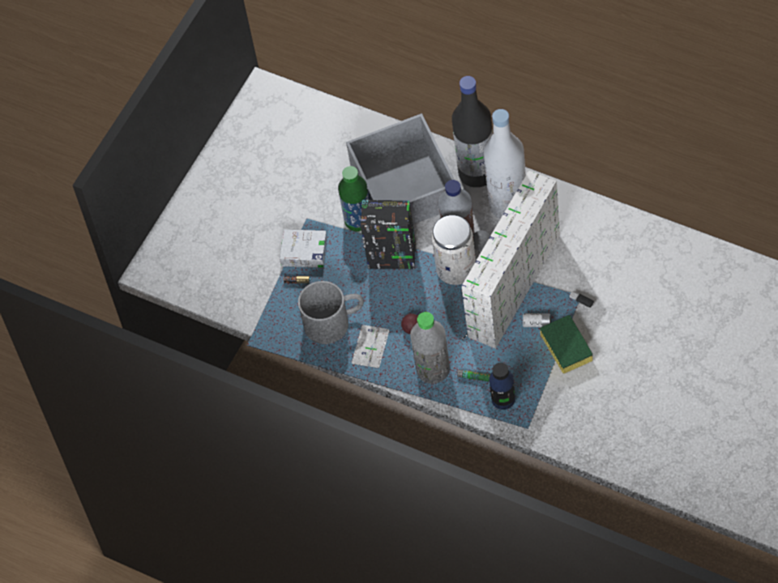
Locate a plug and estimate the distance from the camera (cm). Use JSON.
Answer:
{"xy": [582, 299], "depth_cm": 492.4}

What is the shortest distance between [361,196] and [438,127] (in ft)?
3.655

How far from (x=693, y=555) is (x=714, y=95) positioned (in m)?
1.179

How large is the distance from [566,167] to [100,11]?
123.4 centimetres

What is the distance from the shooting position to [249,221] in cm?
510.3

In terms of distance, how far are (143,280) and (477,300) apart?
2.297 feet

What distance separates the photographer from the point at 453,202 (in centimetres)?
491.0

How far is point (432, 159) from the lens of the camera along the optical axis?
5.136 metres

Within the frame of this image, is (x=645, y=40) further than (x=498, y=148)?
Yes

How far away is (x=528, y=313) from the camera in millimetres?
4908

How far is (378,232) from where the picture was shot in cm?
490.1

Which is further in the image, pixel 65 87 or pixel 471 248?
pixel 65 87

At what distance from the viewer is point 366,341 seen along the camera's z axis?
493.4 centimetres

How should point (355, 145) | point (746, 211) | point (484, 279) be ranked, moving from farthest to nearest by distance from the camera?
point (746, 211)
point (355, 145)
point (484, 279)

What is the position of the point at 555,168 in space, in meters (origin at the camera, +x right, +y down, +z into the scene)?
(0.383, -0.283, 5.967)

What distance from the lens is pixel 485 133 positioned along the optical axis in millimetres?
4954

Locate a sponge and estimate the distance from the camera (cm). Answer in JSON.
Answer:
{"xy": [566, 344], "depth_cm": 486.2}

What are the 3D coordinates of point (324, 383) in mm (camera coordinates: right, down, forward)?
(-142, 203, 5728)

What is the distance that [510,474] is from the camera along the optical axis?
5.571 metres
